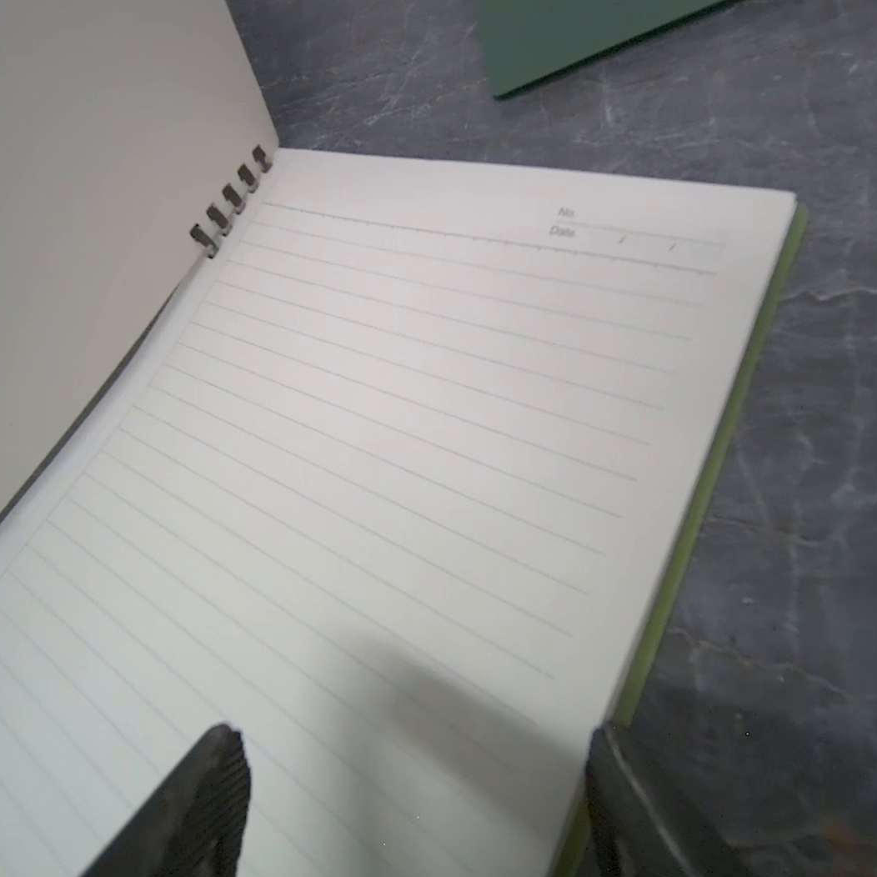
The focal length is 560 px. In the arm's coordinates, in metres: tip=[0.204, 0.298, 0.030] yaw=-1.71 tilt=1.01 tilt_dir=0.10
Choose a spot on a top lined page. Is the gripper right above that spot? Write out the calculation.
Top lined page: pixel (341, 542)
Going straight down, the gripper lands at: (454, 753)
Error right in the image: about -0.027 m
Error up in the image: about 0.043 m
Image right, in the arm's axes = (cos(yaw), sin(yaw)) = (cos(-1.71), sin(-1.71)) = (-0.139, -0.990)
Image up, in the arm's axes = (-sin(yaw), cos(yaw)) = (0.990, -0.139)
Move = error right * image right + error up * image up = -0.027 * (-0.139, -0.990) + 0.043 * (0.990, -0.139) = (0.046, 0.021) m
Goal = tip + move = (0.204, 0.298) + (0.046, 0.021) = (0.250, 0.319) m
Length of the move = sqrt(0.046^2 + 0.021^2) = 0.051 m
Lined up (within 0.02 m)? 0.051 >= 0.02, so no
